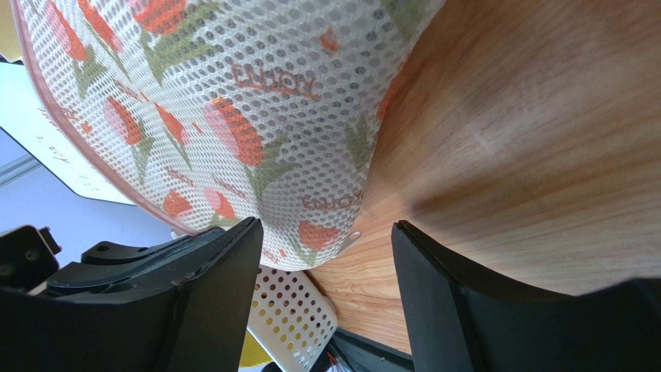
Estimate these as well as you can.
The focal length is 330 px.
How far is it, along the gripper's heading, from the fingertips to the fabric at pixel (214,98)?
Answer:
Around 1.6 cm
Tell me if the fabric at pixel (214,98) is further right than the fingers.
Answer:
No
